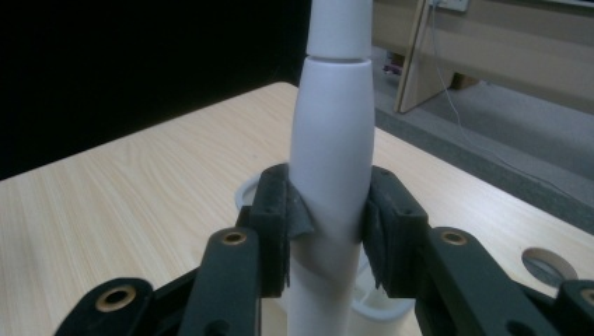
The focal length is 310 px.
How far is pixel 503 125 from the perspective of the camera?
6.769 ft

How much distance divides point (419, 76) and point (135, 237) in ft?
6.775

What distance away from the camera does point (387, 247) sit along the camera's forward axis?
78 mm

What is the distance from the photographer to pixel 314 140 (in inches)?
3.26

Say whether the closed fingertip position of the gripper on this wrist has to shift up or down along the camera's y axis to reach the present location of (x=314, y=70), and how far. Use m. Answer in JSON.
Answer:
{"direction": "up", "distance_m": 0.032}

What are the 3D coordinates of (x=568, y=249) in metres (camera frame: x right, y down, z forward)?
(0.318, 0.096, 0.355)

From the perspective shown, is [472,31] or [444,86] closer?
[472,31]

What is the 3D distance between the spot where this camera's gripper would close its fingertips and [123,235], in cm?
32.8

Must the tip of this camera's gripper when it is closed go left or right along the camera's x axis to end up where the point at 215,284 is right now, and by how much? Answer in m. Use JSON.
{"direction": "left", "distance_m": 0.024}

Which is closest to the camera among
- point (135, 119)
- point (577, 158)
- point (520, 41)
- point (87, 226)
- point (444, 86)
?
point (87, 226)

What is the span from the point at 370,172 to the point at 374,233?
18 mm

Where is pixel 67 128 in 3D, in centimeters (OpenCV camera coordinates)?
(-46.6, -8.1, 61.7)

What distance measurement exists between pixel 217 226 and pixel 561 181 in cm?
199.4

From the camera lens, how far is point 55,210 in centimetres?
38.2

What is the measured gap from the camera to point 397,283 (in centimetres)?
7.8

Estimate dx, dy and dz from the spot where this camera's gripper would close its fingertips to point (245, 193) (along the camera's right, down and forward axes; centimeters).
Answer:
(-5.1, 1.5, 14.0)

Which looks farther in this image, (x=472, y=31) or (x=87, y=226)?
(x=472, y=31)

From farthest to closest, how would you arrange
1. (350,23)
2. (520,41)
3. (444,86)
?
(444,86) > (520,41) > (350,23)

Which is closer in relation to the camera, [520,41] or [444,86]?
[520,41]

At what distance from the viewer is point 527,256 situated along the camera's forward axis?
348 millimetres

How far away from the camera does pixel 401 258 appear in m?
0.076

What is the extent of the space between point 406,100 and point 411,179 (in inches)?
71.65

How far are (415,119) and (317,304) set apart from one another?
2187 millimetres

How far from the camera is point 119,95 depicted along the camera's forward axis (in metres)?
0.660

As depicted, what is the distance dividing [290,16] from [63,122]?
2.140ft

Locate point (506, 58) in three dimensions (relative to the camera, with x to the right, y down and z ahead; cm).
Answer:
(104.9, -54.8, 150.8)

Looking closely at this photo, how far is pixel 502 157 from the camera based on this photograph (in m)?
1.788
